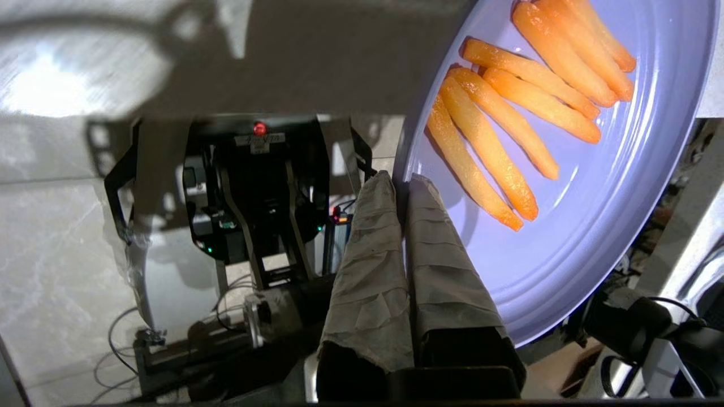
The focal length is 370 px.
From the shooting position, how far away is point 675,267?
0.572 m

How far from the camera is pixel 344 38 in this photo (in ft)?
0.615

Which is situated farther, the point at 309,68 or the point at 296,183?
the point at 296,183

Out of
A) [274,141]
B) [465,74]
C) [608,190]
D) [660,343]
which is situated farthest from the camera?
[274,141]

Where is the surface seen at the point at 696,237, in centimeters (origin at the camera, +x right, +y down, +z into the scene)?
(51.3, 4.5, 56.1)

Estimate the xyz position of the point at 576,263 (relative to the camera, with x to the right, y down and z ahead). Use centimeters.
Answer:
(12.6, 3.2, 21.5)

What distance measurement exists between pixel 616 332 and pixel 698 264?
30.1 cm

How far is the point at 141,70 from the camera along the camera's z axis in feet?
0.491

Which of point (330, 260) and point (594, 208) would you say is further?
point (330, 260)

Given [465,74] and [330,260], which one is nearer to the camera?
[465,74]

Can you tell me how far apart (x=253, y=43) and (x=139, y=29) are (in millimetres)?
45

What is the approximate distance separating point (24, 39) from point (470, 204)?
186 mm

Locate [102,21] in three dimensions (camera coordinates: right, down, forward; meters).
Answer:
(-0.098, -0.071, 0.137)

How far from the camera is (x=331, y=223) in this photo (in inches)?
37.61

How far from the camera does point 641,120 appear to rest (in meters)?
0.202

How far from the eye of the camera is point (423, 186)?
122 millimetres

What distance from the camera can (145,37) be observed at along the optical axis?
0.146m

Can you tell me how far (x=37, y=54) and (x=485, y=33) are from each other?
6.67 inches

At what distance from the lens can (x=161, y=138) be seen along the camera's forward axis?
2.343 ft

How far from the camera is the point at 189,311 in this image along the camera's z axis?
91.4 centimetres

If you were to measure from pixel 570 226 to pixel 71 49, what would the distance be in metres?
0.253

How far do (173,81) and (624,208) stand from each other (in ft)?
0.805

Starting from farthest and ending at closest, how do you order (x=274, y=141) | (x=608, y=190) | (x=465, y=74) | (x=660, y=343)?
1. (x=274, y=141)
2. (x=660, y=343)
3. (x=608, y=190)
4. (x=465, y=74)
